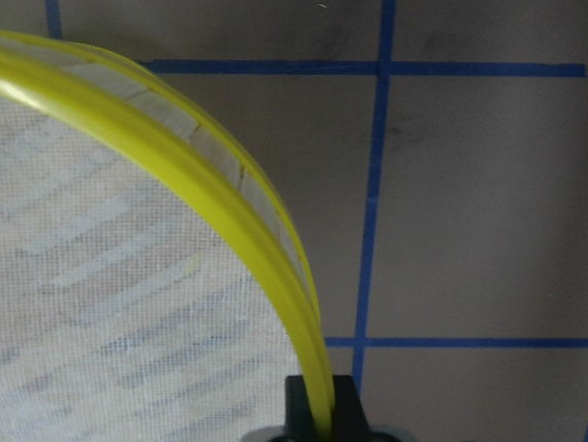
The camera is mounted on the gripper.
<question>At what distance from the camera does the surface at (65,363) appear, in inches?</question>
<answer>Approximately 6.1 inches.</answer>
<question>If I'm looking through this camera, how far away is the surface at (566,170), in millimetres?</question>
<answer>Maybe 390 millimetres.</answer>
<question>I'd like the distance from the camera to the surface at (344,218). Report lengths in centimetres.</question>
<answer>Depth: 40.0 centimetres.</answer>
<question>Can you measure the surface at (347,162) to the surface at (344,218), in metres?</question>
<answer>I get 0.047 metres.</answer>
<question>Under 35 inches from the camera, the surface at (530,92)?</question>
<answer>yes</answer>
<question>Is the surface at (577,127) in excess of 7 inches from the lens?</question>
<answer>yes</answer>
